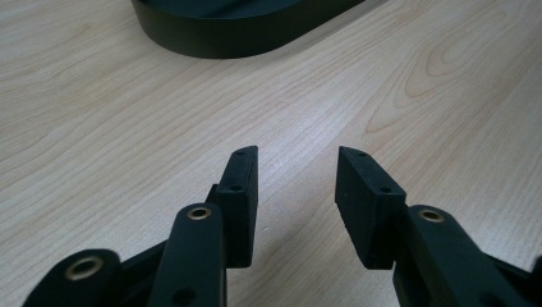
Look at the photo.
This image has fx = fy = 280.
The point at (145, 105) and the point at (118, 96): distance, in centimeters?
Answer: Around 2.1 cm
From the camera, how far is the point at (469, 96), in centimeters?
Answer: Around 18.4 cm
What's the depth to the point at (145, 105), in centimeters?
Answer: Around 17.6 cm
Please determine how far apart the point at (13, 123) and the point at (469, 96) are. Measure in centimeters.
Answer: Around 28.9 cm
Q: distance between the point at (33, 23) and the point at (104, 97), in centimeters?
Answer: Around 11.6 cm
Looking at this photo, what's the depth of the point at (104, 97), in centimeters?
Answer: Around 17.9 cm
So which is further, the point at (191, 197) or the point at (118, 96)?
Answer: The point at (118, 96)
